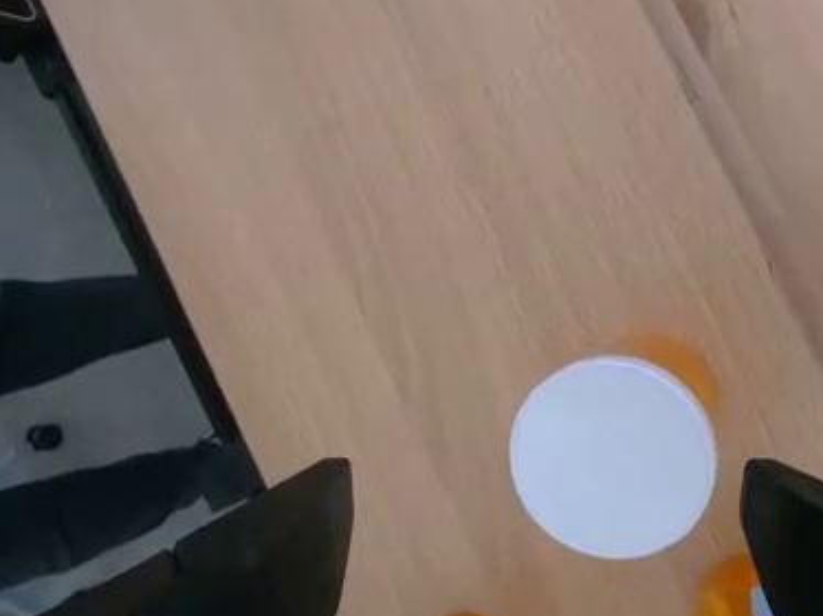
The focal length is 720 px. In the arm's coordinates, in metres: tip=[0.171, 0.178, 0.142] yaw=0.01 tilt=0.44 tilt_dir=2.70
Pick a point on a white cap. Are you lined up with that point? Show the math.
White cap: pixel (612, 427)
Going straight down, the gripper lands at: (623, 416)
Gap right in the picture ≈ -0.002 m
Gap up in the picture ≈ -0.002 m
Picture right, in the arm's axes = (cos(yaw), sin(yaw)) = (cos(0.01), sin(0.01)) = (1.000, 0.010)
Picture up, in the arm's axes = (-sin(yaw), cos(yaw)) = (-0.010, 1.000)
Move = gap right × picture right + gap up × picture up = -0.002 × (1.000, 0.010) + (-0.002) × (-0.010, 1.000) = (-0.002, -0.002) m
Goal = tip + move = (0.171, 0.178) + (-0.002, -0.002) = (0.169, 0.176) m
Length of the move = √((-0.002)² + (-0.002)²) = 0.003 m
Lined up (within 0.02 m)? 0.003 < 0.02, so yes
